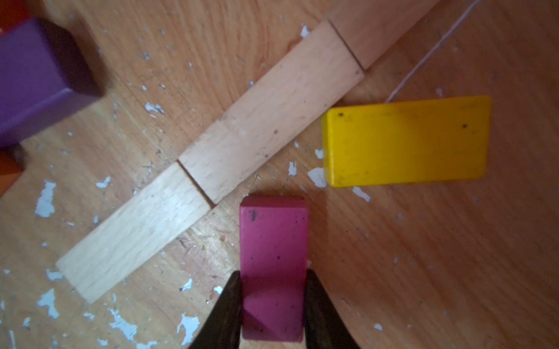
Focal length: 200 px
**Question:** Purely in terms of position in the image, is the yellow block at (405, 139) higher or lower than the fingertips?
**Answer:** higher

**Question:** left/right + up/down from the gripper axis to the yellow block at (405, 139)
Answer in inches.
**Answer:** right 2.0; up 2.5

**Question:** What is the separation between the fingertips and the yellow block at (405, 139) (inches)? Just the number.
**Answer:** 3.2

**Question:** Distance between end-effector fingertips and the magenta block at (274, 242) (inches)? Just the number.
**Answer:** 1.1

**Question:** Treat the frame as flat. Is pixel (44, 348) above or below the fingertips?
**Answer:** below

